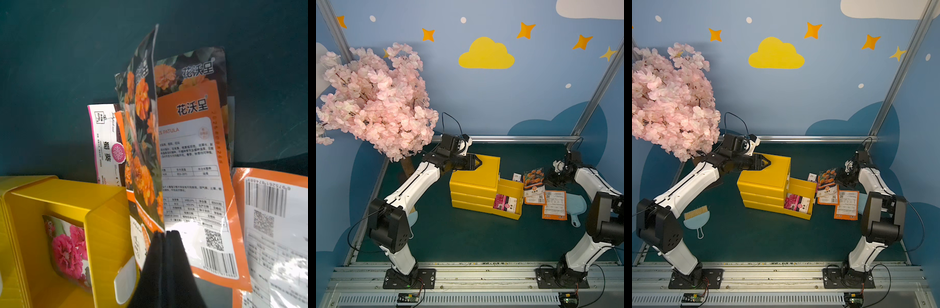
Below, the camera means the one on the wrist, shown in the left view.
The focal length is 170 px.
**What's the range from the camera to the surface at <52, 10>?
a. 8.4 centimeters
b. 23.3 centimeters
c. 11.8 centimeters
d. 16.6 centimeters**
b

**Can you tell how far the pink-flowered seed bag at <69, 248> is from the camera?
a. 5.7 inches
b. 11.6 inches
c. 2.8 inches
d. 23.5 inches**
b

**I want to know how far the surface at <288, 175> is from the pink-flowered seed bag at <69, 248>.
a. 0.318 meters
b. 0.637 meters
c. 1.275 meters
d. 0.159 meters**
a

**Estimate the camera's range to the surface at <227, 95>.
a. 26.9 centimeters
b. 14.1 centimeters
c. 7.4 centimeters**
b

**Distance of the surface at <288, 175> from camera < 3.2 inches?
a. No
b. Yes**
a

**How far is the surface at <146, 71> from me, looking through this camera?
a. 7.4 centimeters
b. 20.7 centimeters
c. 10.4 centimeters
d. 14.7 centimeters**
c

